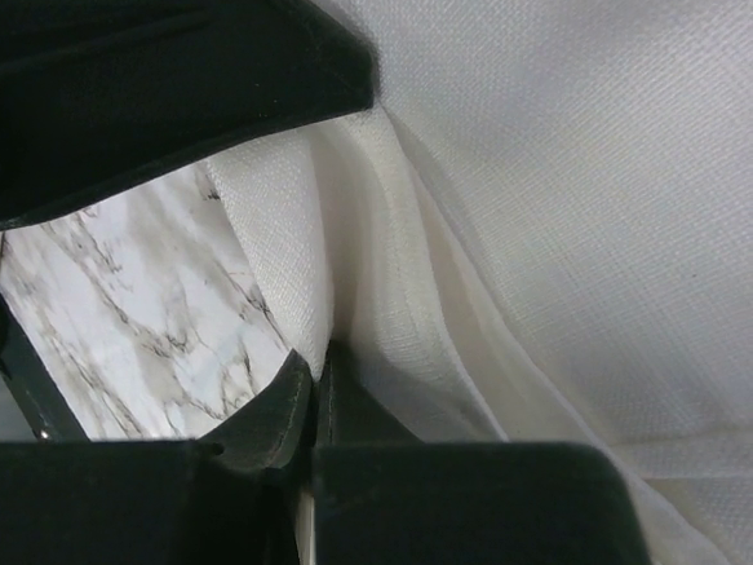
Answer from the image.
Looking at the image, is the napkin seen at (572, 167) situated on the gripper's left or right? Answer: Right, as far as I can tell.
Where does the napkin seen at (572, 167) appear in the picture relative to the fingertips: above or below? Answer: In the picture, the napkin seen at (572, 167) is above the fingertips.
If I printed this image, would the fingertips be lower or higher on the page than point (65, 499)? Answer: In the image, the fingertips appear higher than point (65, 499).
